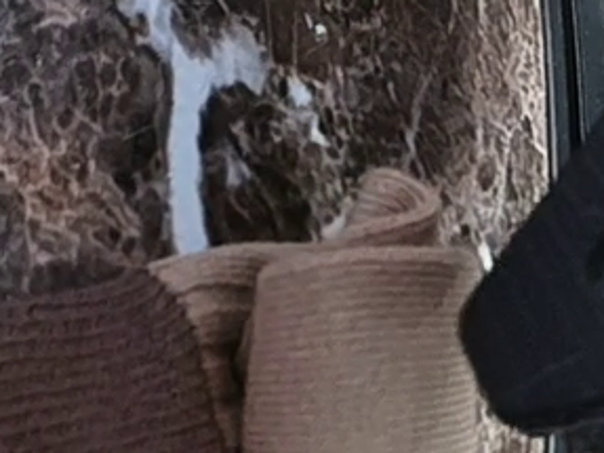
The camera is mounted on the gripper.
Operator: The sock roll at <350, 449> is how far from the camera? (Unit: millimeters)
Robot: About 75 millimeters
Operator: If I'm looking through this camera, how far away is point <102, 373>? (Unit: millimeters)
Robot: About 75 millimeters
Operator: If I'm looking through this camera, how far away is point <41, 260>? (Unit: millimeters)
Robot: About 83 millimeters
Operator: How much distance separates the camera from point <438, 60>? (Unit: millimeters)
Robot: About 141 millimeters
Operator: Point <445, 53> further away than point <461, 390>? Write 1 for yes and 0 for no.
Robot: 1
